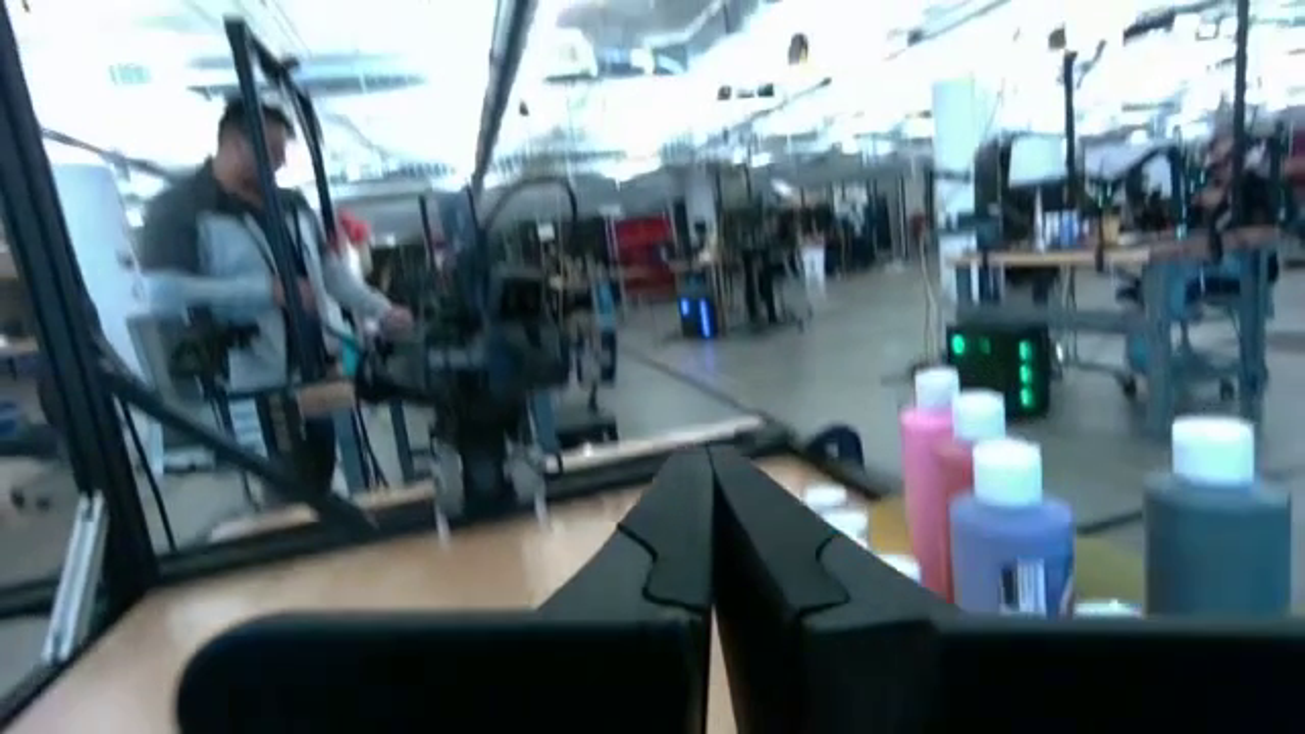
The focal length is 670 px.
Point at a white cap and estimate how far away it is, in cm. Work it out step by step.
Pixel: (1212, 439)
Edges: (1213, 416), (1213, 484)
Size in the image = 484 - 416 = 68 px
Real size ≈ 3.1 cm
Distance = focal length × real size / size in the image = 670 × 3.1 / 68 = 30.5 cm
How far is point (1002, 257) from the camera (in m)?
3.534
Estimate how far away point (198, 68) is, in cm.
384.2
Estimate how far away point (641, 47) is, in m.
5.148
